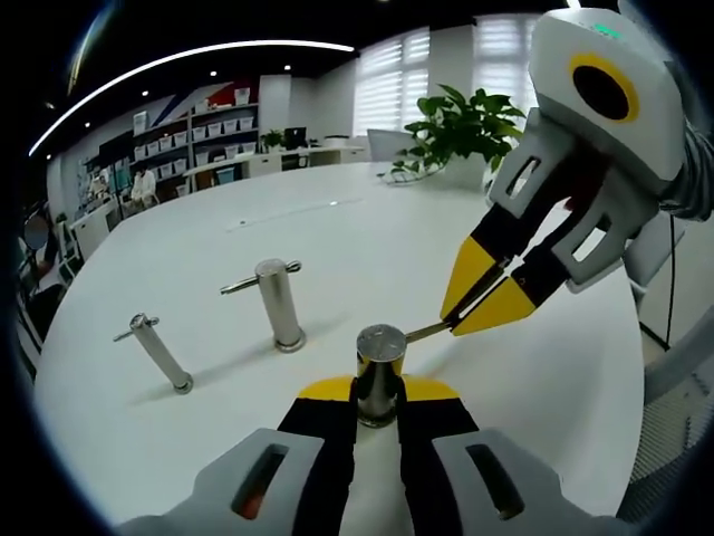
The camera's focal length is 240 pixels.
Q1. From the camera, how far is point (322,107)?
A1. It's about 4333 mm away.

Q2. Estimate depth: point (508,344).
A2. Its depth is about 165 mm.

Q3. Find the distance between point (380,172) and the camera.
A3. It's roughly 876 mm from the lens.

